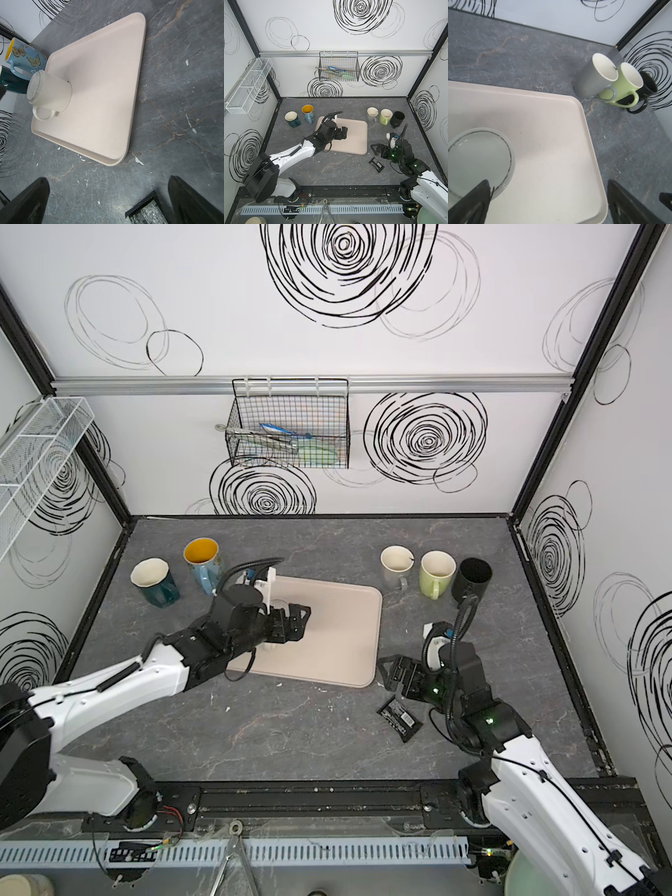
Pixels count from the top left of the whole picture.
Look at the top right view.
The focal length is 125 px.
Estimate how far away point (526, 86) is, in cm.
31.7
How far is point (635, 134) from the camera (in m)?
0.42
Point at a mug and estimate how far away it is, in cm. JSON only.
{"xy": [592, 80], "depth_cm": 31.0}
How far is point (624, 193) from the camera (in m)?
0.07
